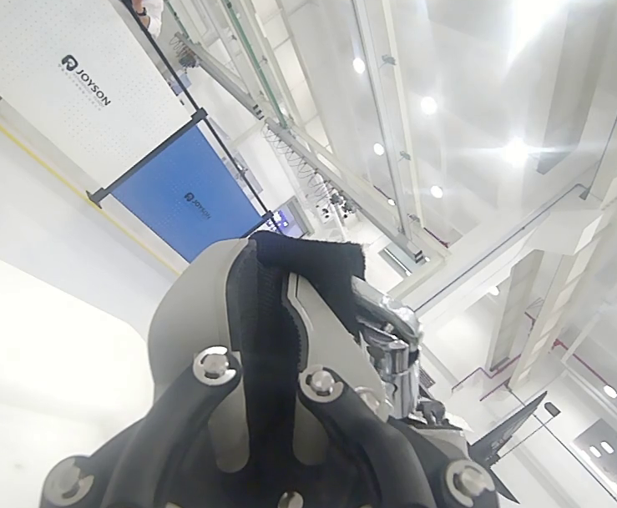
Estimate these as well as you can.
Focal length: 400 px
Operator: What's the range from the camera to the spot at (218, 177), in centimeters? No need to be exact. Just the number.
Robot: 333
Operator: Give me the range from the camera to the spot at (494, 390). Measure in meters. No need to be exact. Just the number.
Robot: 7.14
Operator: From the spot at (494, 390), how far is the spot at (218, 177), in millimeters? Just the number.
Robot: 6336
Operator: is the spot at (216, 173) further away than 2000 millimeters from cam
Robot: yes
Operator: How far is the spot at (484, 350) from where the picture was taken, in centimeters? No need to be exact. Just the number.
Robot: 707
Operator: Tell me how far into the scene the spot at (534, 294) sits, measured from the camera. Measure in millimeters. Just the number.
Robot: 6160
